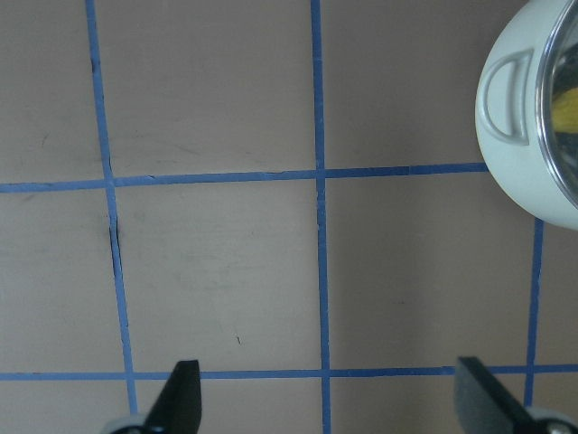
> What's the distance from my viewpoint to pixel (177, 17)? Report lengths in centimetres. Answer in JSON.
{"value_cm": 44.4}
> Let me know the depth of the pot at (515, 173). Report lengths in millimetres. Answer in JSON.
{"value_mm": 374}
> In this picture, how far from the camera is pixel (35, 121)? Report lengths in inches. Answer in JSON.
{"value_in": 18.4}
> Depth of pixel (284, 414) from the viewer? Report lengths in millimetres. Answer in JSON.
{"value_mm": 512}
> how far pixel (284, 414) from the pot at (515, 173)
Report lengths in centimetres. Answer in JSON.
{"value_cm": 37.7}
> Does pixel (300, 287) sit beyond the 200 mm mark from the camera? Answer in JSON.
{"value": true}
